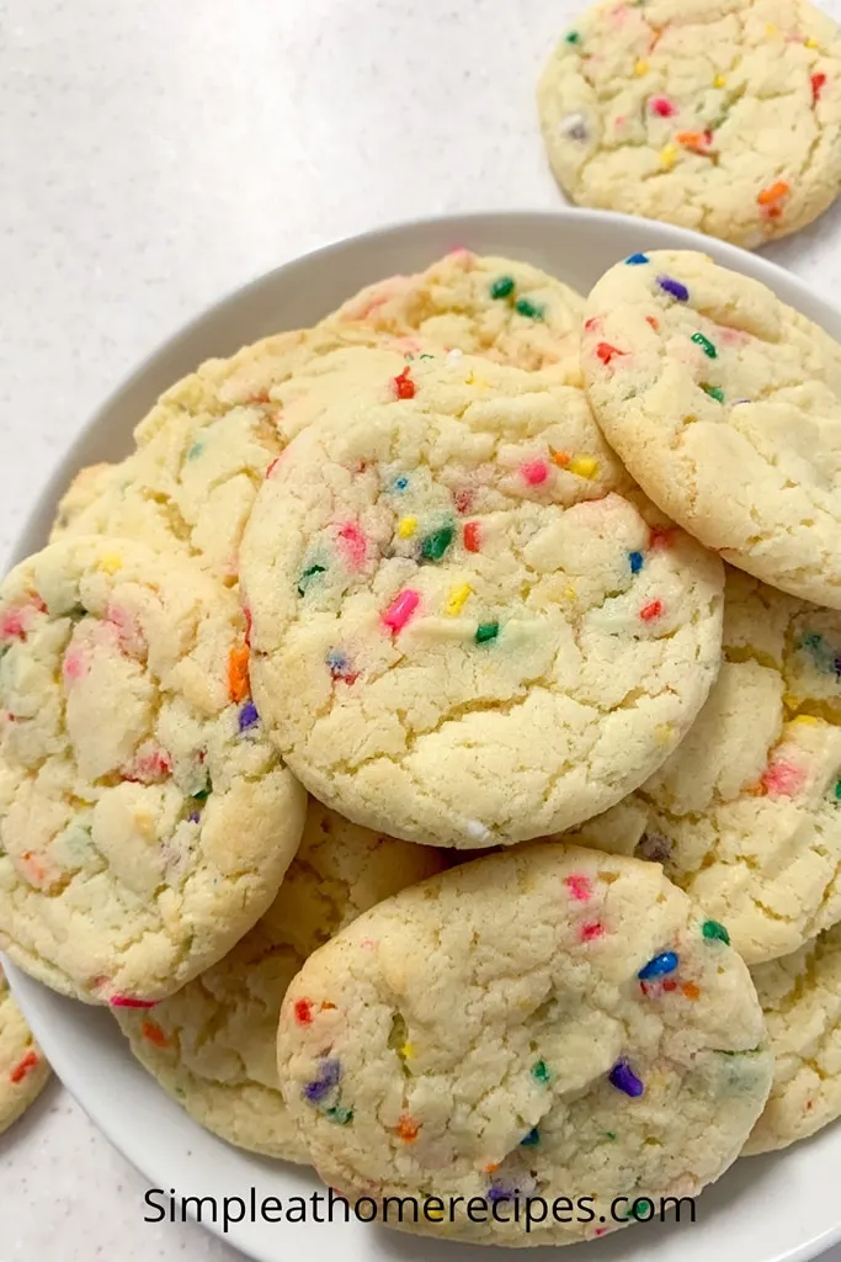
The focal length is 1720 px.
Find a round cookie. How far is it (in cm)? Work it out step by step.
Pixel: (527, 1042)
Edges: (281, 1056), (762, 1030)
Span in the image = sqrt((762 - 281)^2 + (1056 - 1030)^2) = 482 px
Physical span: about 7.0 cm
Distance = focal length * physical span / span in the image = 1720 * 7.0 / 482 = 25.0 cm
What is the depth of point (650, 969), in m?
0.249
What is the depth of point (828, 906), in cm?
25.8
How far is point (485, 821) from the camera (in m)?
0.242
